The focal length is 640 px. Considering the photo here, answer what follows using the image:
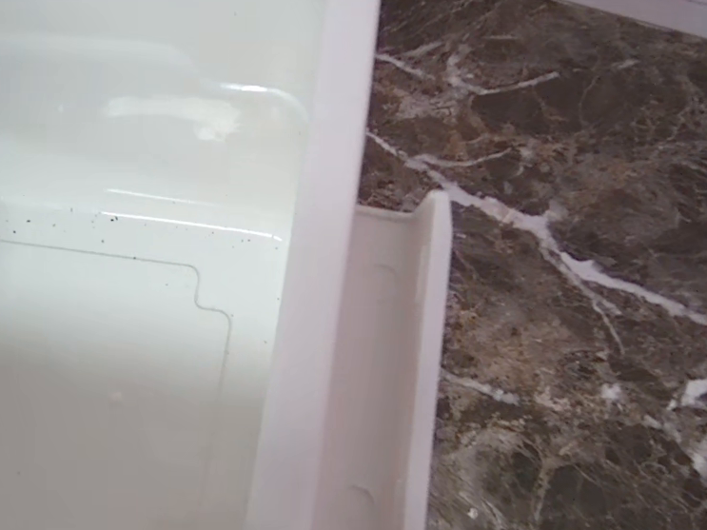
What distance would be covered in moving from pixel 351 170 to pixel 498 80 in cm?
23.5

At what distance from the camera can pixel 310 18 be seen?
0.186 metres

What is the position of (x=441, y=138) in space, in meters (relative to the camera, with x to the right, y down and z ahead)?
(0.042, -0.060, 0.347)

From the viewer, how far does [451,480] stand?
0.956 ft

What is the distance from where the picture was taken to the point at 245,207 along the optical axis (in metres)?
0.313

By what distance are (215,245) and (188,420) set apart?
3.31 inches

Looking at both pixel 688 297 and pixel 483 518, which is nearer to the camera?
pixel 483 518

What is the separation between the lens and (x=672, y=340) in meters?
0.315

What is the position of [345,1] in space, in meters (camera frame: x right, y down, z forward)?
(-0.003, -0.060, 0.161)

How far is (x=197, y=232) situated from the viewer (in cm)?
32.4

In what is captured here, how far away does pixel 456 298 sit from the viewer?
31.9 cm

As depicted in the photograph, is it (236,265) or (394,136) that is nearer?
(236,265)

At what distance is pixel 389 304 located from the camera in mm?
166

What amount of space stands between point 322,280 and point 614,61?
0.283 meters

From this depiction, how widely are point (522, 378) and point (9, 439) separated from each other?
24.5 centimetres

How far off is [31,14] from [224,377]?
16.7 centimetres

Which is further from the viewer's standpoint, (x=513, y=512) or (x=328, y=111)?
(x=513, y=512)

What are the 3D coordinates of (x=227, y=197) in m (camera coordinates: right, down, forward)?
(-0.063, -0.030, 0.306)

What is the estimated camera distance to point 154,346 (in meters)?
0.303

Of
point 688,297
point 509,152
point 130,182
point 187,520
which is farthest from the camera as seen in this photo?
point 509,152

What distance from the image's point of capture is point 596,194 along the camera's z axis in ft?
1.109

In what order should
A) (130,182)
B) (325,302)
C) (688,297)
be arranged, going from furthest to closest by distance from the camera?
(688,297), (130,182), (325,302)

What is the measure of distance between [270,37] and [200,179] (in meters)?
0.101
